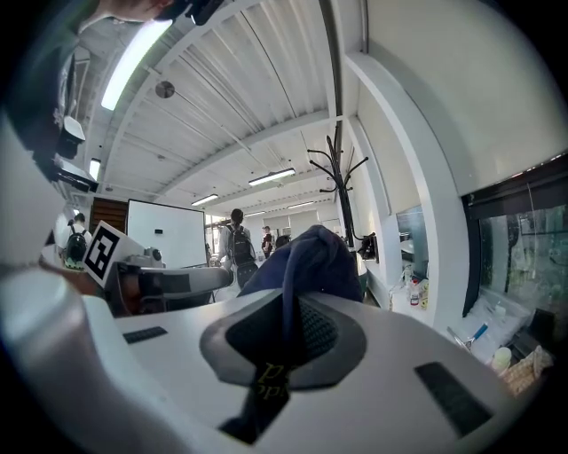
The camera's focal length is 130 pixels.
Taking depth into account, the cap near <311, 257> and the spot at <296, 173> are 4.01 m apart.
The cap near <311, 257> lies at roughly 0.11 m from the camera.
Between the spot at <369, 282> and the spot at <220, 207>, the more distant from the lens is the spot at <220, 207>.
Seen from the camera, the spot at <282, 240> lies at a depth of 1.86 m.
Taking depth into account, the spot at <220, 207> and the spot at <369, 282> are 5.03 m apart.
Of the spot at <192, 221> and the spot at <228, 199>, the camera is farther from the spot at <228, 199>.
